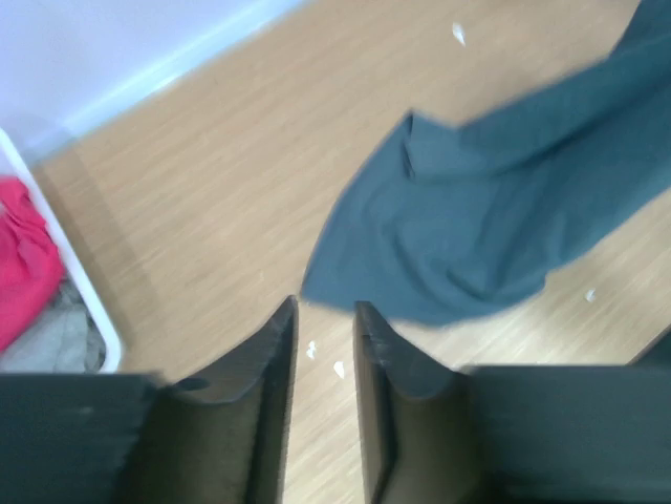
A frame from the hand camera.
- Guess how far the spot at (382, 372) is from the lens. I need it in cm.
- around 8 centimeters
- the depth at the spot at (310, 205)? I need it in cm.
- around 56 centimeters
- Give the depth of the spot at (146, 39) relative to the camera. I need it in cm.
- around 57 centimeters
